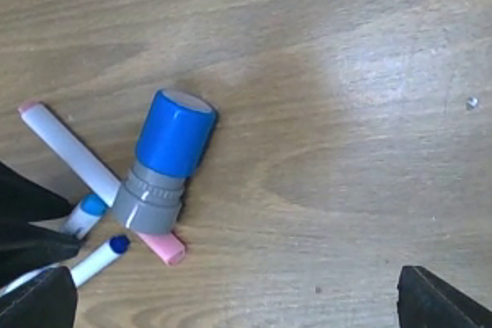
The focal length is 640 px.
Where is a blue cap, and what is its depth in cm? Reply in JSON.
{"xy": [180, 119], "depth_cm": 26.8}
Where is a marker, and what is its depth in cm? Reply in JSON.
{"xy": [64, 144], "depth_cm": 32.8}
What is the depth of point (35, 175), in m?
0.356
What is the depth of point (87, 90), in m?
0.327
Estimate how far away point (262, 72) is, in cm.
27.3
